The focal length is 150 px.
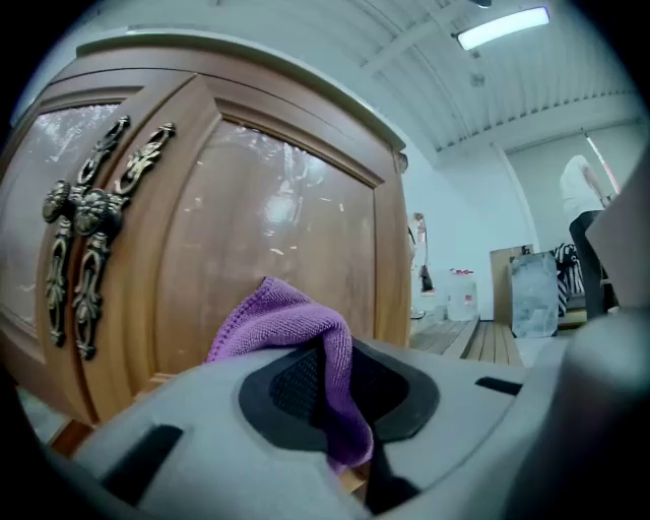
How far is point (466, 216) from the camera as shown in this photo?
182.3 cm

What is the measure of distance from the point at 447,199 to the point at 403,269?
2841 millimetres

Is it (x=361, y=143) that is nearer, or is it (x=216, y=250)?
(x=216, y=250)

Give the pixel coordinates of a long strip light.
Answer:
(504, 24)

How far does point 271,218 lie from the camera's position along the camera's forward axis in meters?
0.099

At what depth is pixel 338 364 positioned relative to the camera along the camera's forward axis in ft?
0.268

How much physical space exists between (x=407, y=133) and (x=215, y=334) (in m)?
2.758

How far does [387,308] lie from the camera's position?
15.0cm

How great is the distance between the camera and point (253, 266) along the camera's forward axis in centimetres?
8.8

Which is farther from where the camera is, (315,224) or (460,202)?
(460,202)

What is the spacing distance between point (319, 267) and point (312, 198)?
5.7 centimetres

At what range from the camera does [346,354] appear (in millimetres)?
85

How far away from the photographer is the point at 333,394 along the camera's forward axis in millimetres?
80

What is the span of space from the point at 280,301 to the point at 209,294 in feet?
0.148

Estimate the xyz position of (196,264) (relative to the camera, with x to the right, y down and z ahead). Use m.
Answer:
(-0.073, 0.003, 0.069)

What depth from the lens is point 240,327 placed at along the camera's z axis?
8.7 centimetres

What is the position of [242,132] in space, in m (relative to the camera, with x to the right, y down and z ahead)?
(-0.068, -0.099, 0.090)

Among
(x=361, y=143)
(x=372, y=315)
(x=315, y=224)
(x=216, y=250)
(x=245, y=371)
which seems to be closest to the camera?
(x=245, y=371)
